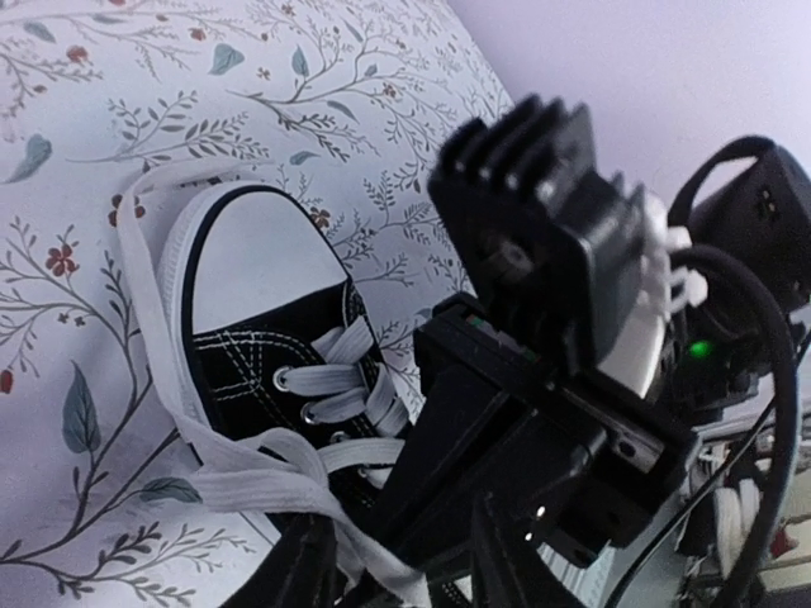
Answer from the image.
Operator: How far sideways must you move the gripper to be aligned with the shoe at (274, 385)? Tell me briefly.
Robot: 44 mm to the left or so.
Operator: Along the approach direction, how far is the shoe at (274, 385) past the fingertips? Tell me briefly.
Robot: Around 52 mm forward.
